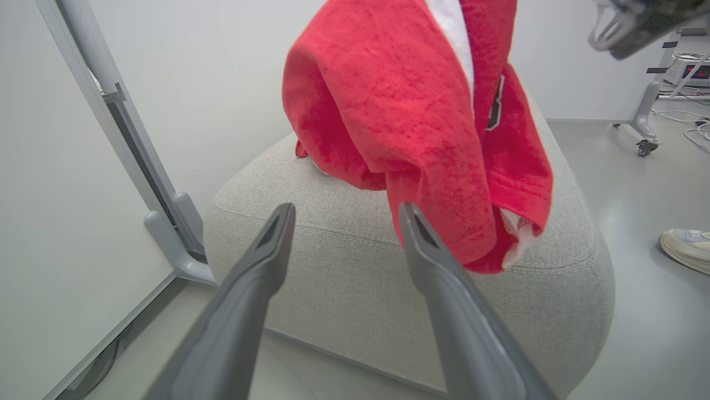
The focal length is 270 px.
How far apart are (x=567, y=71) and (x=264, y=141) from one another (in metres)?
1.17

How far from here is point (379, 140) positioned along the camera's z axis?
122 millimetres

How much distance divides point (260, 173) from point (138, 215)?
34.4cm

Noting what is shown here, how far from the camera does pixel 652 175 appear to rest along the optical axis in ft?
2.84

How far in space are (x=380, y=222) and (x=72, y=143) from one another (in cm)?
55.3

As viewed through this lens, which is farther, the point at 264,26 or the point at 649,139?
the point at 649,139

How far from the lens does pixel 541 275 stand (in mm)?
250

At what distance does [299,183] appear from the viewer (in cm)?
39.0

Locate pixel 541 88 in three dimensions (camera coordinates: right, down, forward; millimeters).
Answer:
(759, -423, 1085)

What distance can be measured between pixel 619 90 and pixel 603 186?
0.45 meters

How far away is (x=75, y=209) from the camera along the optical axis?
0.46 meters

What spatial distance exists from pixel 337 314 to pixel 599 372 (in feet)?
1.53

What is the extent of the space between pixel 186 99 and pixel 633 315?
1.07m

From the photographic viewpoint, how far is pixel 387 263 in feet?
0.97

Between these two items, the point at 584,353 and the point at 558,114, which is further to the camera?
the point at 558,114

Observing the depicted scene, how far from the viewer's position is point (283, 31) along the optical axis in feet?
3.04

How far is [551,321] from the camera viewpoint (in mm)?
247

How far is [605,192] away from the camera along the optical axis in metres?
0.82

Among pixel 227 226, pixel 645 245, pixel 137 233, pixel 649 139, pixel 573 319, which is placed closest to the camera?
pixel 573 319

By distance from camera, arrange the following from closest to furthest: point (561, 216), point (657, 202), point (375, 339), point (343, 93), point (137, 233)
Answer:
point (343, 93) → point (561, 216) → point (375, 339) → point (137, 233) → point (657, 202)

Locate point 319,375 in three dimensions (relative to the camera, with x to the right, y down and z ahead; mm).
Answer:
(-69, 348, 506)

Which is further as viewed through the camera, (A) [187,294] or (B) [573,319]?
(A) [187,294]

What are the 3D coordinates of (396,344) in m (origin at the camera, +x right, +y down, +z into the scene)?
(0.051, 0.189, 0.333)
